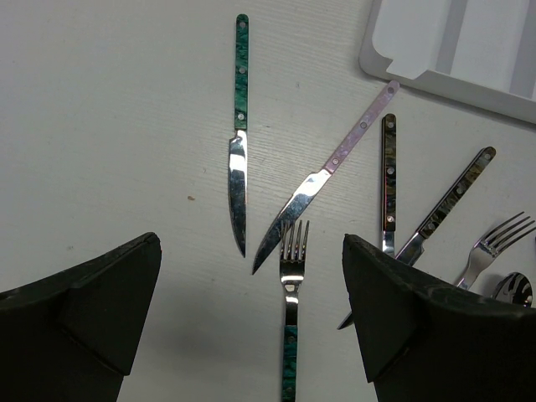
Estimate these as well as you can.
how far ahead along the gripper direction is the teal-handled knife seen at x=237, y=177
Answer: Looks like 13.6 centimeters.
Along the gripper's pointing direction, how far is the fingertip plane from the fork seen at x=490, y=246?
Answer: Close to 9.3 centimeters.
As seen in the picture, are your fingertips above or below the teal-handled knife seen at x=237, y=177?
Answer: In the picture, the fingertips are below the teal-handled knife seen at x=237, y=177.
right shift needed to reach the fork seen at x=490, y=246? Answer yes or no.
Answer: Yes.
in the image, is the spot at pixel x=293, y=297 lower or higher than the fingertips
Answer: In the image, the spot at pixel x=293, y=297 appears lower than the fingertips.
